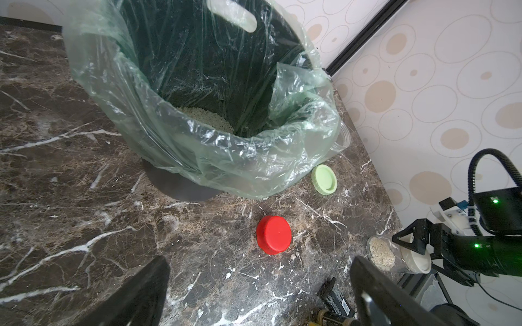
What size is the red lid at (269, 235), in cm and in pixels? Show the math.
Actual size ~ 7.2 cm
Edges: (256, 237), (291, 232)
Size in pixels = sqrt((291 - 256)**2 + (237 - 232)**2) = 35 px
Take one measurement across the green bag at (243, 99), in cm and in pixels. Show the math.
Actual size ~ 21.1 cm
Edges: (93, 99), (333, 99)
Size in pixels = 333 - 93 = 240 px
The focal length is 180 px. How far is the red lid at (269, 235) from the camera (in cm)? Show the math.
Depth = focal length * actual size / size in pixels = 180 * 7.2 / 35 = 37.0 cm
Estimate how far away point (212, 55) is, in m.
0.274
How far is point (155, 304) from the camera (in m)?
0.082
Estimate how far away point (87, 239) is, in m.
0.259
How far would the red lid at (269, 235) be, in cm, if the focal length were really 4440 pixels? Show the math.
Depth = focal length * actual size / size in pixels = 4440 * 7.2 / 35 = 913.4 cm
